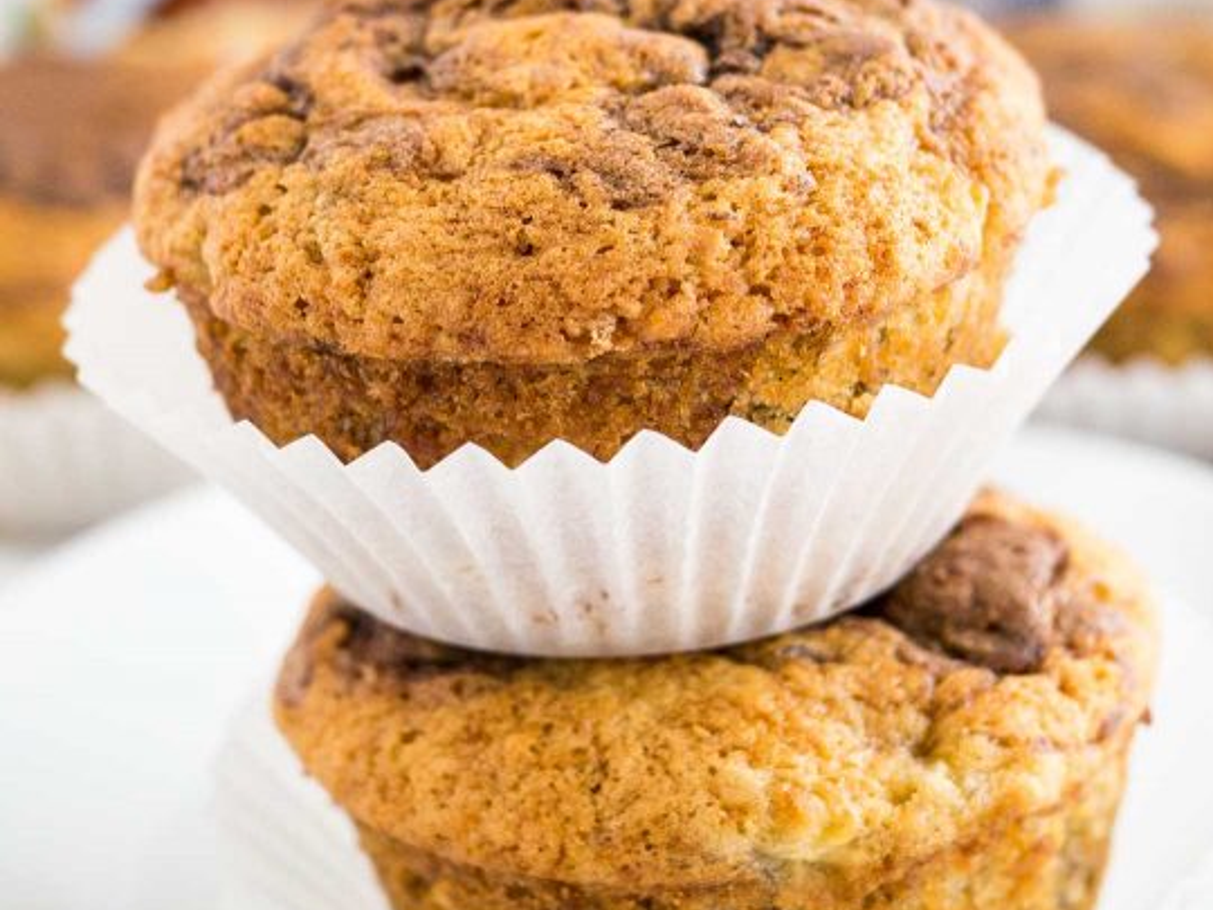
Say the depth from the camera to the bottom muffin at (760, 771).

30.0 cm

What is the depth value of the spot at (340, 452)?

30.4 cm

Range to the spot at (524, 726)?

30.7 cm

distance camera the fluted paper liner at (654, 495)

30.0 cm

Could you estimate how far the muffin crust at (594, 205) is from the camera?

29.0 cm

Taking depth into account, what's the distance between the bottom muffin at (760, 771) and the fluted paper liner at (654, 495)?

2.3 cm

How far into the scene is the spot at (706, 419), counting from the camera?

29.8 cm

